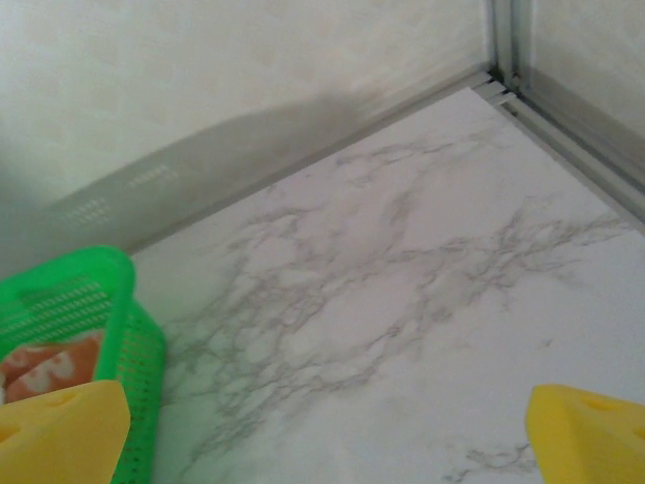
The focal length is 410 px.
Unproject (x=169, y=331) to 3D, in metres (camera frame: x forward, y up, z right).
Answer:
(0.398, -0.088, -0.151)

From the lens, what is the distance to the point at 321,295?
360mm

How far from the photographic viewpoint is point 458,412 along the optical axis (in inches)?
10.43

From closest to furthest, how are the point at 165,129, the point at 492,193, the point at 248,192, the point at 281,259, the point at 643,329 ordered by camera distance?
the point at 643,329 → the point at 492,193 → the point at 281,259 → the point at 165,129 → the point at 248,192

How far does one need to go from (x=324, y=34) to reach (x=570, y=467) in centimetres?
42.4

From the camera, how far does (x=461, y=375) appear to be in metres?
0.278

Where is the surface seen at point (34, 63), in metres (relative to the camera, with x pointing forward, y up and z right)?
(0.359, 0.158, -0.254)

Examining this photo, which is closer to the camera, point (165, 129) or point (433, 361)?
point (433, 361)

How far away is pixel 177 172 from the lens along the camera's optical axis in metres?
0.475

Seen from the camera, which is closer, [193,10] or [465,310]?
[465,310]

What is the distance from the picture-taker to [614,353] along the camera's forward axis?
253mm

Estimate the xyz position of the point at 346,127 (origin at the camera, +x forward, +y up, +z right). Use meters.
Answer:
(0.498, 0.139, 0.030)

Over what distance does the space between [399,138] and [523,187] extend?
5.78 inches

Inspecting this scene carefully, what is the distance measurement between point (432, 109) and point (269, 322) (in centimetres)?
29.5

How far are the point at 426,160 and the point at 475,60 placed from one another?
171 mm

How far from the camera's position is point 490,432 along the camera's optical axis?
0.251 meters

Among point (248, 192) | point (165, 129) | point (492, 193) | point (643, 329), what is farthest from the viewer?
point (248, 192)

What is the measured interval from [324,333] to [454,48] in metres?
0.357

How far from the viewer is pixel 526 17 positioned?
0.429 meters

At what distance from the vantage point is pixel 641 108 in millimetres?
350

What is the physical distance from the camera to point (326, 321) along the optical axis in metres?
0.342

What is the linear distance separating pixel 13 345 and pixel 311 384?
12.58 inches

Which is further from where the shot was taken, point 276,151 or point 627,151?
point 276,151
